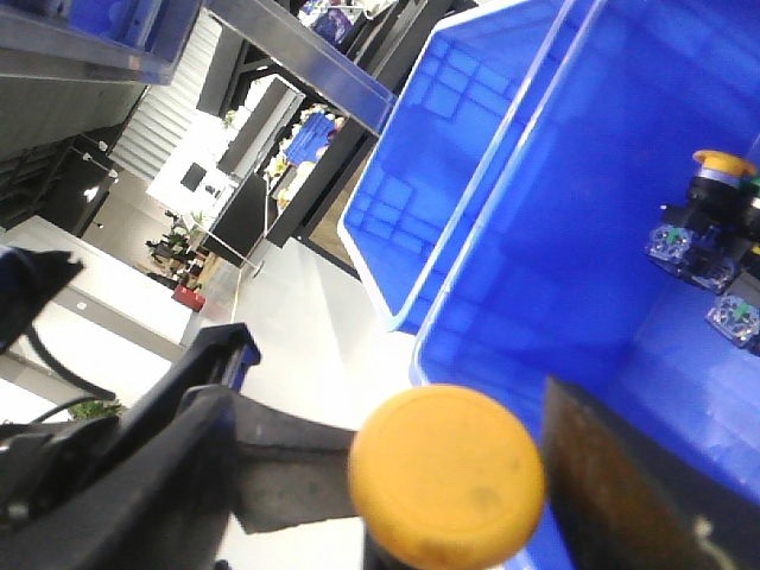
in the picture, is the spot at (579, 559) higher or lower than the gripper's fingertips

Lower.

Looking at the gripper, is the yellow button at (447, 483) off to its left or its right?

Right.

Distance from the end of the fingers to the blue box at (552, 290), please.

Approx. 0.347m.

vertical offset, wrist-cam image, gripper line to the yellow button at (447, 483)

0.004m down.

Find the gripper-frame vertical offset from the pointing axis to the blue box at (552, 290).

0.096m down.

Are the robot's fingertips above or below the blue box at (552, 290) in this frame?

Below.

